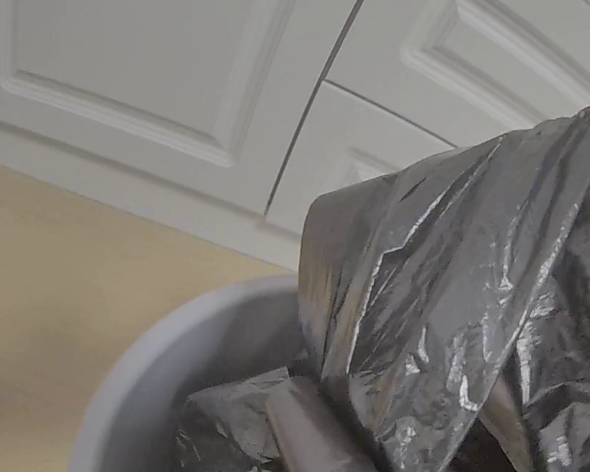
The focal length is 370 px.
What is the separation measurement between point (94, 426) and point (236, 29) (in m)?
0.32

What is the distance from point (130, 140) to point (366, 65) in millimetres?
263

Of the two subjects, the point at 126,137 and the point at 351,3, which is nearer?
the point at 351,3

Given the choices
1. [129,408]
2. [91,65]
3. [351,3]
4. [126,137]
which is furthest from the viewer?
[126,137]

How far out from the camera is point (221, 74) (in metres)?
0.35

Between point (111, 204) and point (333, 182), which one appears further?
point (111, 204)

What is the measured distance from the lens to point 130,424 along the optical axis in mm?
135

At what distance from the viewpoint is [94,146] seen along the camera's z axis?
0.43m

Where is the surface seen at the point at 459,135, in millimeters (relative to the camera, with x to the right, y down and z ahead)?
(154, -102, 337)

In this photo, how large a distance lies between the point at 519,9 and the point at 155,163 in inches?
15.40

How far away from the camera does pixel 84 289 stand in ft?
1.35

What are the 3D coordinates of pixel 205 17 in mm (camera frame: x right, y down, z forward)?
(-85, -191, 319)

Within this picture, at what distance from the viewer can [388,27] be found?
0.963ft

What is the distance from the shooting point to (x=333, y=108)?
1.148 ft

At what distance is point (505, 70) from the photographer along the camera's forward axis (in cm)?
28.7

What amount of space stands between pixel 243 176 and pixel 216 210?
7.1cm

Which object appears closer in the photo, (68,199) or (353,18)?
(353,18)

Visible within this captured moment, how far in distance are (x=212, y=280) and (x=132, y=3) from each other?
1.021ft

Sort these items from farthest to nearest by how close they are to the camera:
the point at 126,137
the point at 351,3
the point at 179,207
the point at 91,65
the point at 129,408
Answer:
the point at 179,207, the point at 126,137, the point at 91,65, the point at 351,3, the point at 129,408

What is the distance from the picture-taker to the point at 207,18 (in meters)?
0.32

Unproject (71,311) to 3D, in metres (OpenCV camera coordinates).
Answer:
(-0.246, 0.072, 0.388)

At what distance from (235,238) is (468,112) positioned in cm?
32.0

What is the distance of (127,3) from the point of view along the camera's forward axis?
31.9 centimetres
